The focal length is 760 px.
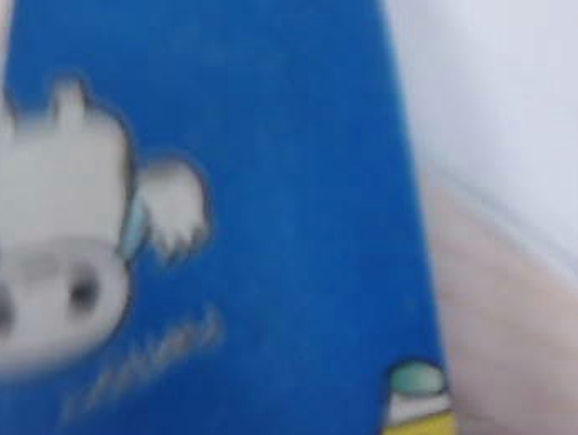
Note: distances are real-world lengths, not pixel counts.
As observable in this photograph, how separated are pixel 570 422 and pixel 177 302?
69 mm

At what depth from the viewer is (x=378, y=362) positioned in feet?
0.305

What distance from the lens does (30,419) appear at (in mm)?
85

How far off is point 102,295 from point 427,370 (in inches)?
1.59

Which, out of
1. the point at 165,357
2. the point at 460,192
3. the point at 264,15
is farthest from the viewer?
the point at 460,192

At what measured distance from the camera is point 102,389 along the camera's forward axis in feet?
0.280

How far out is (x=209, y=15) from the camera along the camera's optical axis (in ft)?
0.345

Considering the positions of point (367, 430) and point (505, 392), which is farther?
point (505, 392)

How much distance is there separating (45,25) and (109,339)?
4.6 centimetres

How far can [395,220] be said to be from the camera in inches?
4.16

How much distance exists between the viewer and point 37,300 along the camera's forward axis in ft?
0.292

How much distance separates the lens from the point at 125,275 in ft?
0.295

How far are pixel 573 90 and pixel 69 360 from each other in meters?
0.098

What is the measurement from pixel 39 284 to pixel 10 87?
0.094ft

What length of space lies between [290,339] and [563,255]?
2.38 inches

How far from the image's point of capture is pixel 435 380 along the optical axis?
0.096m

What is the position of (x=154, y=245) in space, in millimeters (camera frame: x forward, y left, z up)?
(91, 16, -3)

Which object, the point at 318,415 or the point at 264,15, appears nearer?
the point at 318,415

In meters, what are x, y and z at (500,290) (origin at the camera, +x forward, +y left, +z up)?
(0.129, -0.035, -0.012)

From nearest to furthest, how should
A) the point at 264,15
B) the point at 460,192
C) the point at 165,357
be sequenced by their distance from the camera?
the point at 165,357 → the point at 264,15 → the point at 460,192

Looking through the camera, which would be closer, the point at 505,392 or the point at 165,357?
the point at 165,357

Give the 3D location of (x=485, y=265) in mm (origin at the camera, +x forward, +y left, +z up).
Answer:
(130, -33, -8)

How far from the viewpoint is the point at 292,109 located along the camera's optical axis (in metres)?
0.103
